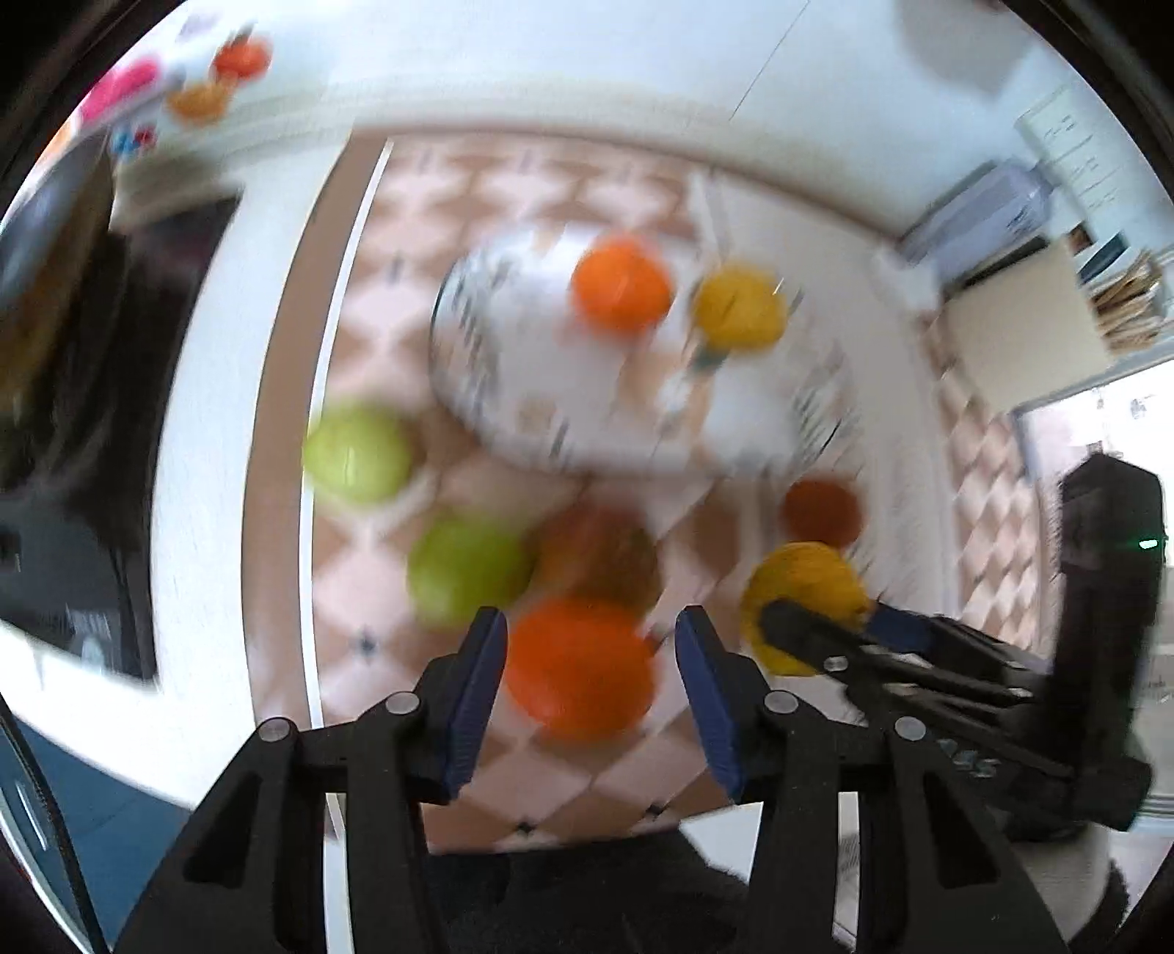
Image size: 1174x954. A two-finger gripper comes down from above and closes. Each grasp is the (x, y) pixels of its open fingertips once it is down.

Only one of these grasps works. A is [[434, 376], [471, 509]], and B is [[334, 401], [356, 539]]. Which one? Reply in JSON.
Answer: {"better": "B", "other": "misses"}

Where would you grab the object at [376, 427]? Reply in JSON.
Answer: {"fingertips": [[322, 518], [411, 407]]}

